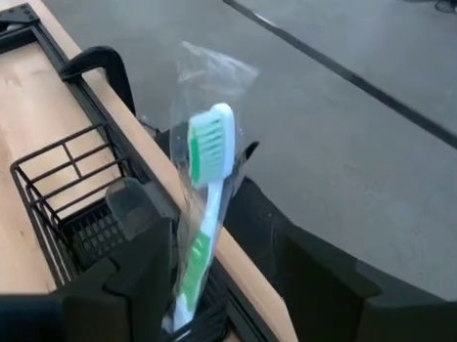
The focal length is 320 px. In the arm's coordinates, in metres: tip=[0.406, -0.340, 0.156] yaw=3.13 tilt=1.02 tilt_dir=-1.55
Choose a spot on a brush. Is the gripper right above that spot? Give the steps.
Brush: pixel (211, 206)
Where the gripper would land: (216, 327)
Gap right in the picture ≈ -0.002 m
Gap up in the picture ≈ 0.021 m
Picture right, in the arm's axes = (cos(yaw), sin(yaw)) = (cos(3.13), sin(3.13)) = (-1.000, 0.012)
Picture up, in the arm's axes = (-sin(yaw), cos(yaw)) = (-0.012, -1.000)
Move = gap right × picture right + gap up × picture up = -0.002 × (-1.000, 0.012) + 0.021 × (-0.012, -1.000) = (0.002, -0.021) m
New position = tip + move = (0.406, -0.340) + (0.002, -0.021) = (0.408, -0.361) m
Distance to move = √(0.002² + (-0.021)²) = 0.021 m
Lined up (within 0.02 m)? 0.021 ≥ 0.02, so no
